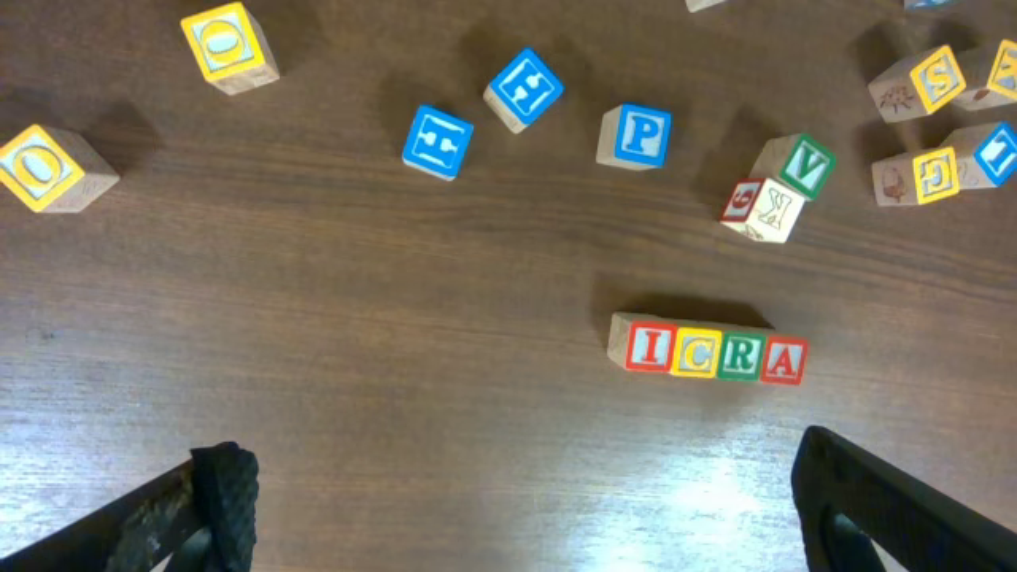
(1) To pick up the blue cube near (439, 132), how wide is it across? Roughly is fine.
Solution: Maybe 3 centimeters.
